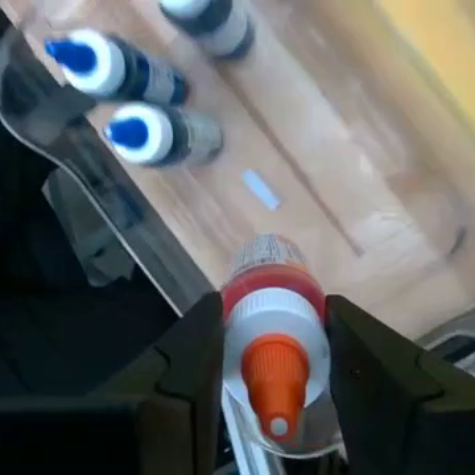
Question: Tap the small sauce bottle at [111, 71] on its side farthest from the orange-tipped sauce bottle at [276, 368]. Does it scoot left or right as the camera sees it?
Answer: Right

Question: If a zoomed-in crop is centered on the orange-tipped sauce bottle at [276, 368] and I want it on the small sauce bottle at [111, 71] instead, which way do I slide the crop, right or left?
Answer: Left

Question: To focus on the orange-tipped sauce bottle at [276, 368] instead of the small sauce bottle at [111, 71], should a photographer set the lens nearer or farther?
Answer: Nearer

